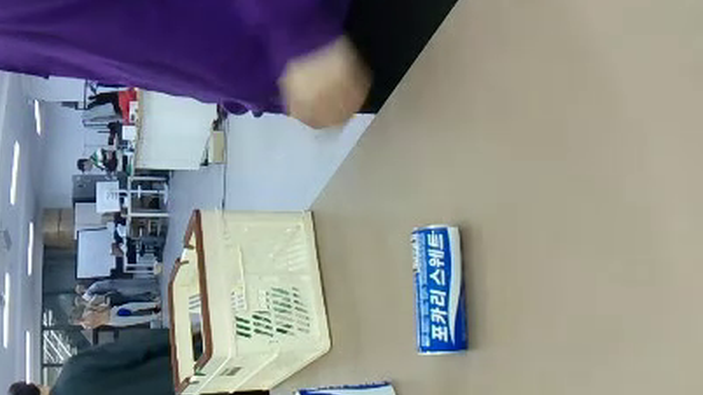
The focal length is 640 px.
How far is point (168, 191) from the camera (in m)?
5.088
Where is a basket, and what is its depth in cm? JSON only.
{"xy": [249, 324], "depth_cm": 81.5}
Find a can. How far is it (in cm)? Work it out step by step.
Position in the image: (436, 245)
Opposite edges: (435, 225), (443, 353)
Span in pixels = √((443 - 435)² + (353 - 225)²) = 128 px
Actual span ≈ 12.0 cm
Distance = focal length × actual span / span in pixels = 640 × 12.0 / 128 = 60.0 cm
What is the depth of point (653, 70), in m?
0.366
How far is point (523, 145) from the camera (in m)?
0.506
